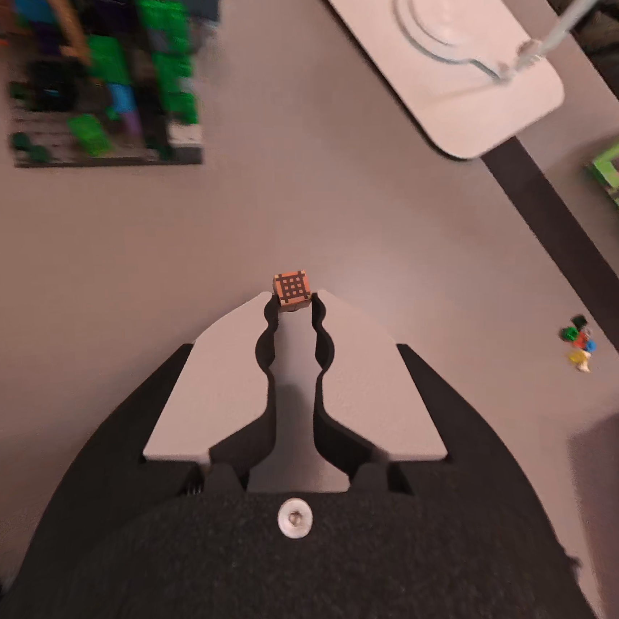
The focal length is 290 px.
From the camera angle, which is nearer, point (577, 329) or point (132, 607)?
point (132, 607)

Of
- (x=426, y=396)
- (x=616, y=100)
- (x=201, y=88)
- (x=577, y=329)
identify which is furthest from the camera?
(x=616, y=100)

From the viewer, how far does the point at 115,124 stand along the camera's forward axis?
16.4cm

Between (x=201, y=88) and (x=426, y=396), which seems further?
(x=201, y=88)

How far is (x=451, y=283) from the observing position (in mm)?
206

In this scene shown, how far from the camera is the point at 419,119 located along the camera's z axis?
22.6cm

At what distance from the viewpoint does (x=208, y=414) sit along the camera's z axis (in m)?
0.070

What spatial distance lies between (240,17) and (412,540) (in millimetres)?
302

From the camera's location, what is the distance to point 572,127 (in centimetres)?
27.5

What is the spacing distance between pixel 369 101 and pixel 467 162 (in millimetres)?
89

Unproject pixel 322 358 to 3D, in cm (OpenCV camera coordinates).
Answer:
(0.4, 1.8, 10.4)

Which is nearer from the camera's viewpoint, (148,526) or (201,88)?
(148,526)

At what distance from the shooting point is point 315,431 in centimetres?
7.6

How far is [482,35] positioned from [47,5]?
1.035 feet

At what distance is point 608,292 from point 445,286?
0.147 meters

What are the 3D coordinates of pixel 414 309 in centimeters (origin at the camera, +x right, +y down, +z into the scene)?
(6.8, 0.1, 19.4)

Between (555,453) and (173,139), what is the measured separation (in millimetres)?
304

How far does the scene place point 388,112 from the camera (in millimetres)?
225

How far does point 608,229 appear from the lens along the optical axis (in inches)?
10.16

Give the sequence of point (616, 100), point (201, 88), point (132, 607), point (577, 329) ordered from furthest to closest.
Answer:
point (616, 100)
point (577, 329)
point (201, 88)
point (132, 607)

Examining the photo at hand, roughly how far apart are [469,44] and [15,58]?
1.056 feet

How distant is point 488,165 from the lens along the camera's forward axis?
0.785 feet

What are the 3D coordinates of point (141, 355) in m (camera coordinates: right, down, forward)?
(-0.088, 0.024, 0.147)
